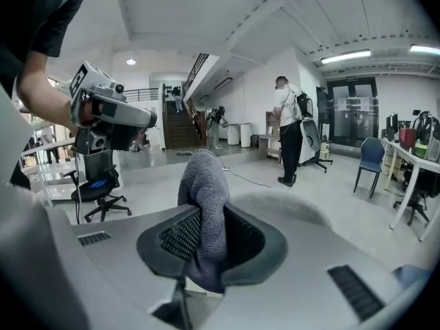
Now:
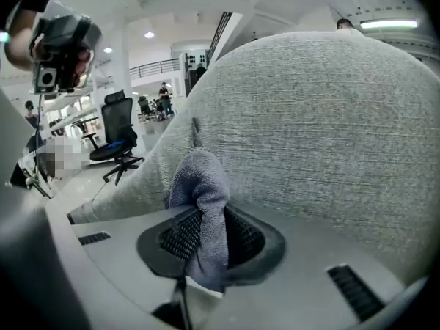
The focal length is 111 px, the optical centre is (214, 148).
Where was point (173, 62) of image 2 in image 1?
[151, 91]
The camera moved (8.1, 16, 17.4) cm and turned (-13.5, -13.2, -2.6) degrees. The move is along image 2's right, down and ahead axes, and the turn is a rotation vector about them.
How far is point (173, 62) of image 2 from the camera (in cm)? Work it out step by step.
Match in image 1: (151, 91)
Lens distortion: too large to triangulate
Depth ≈ 667.1 cm
